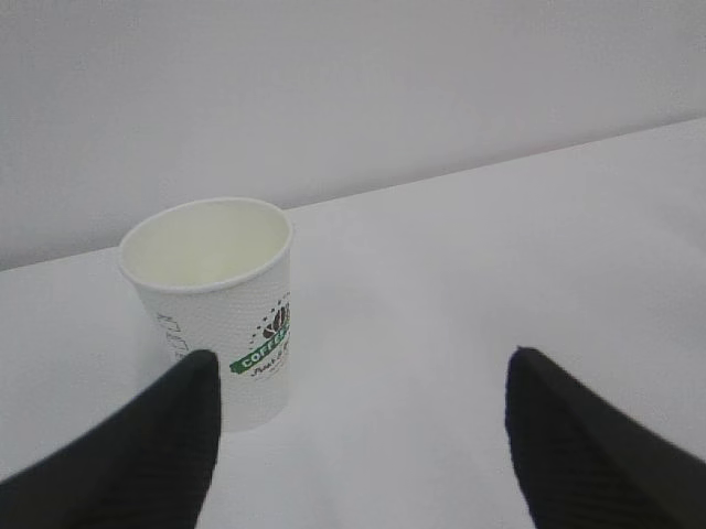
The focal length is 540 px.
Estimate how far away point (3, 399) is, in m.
0.35
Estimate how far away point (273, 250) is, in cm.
30.3
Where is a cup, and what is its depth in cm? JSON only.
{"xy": [215, 310], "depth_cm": 25.4}
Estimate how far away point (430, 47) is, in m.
0.53
